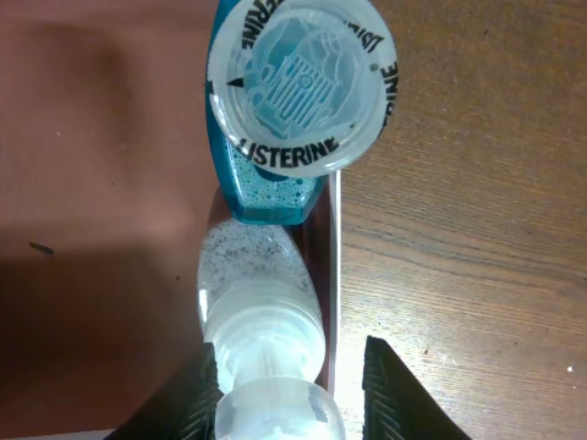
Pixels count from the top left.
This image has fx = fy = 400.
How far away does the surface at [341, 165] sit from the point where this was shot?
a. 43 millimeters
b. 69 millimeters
b
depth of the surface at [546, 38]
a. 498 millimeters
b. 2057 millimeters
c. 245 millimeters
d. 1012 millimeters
c
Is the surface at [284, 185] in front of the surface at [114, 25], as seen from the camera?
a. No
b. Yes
b
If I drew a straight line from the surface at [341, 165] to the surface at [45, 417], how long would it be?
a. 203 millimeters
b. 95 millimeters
a
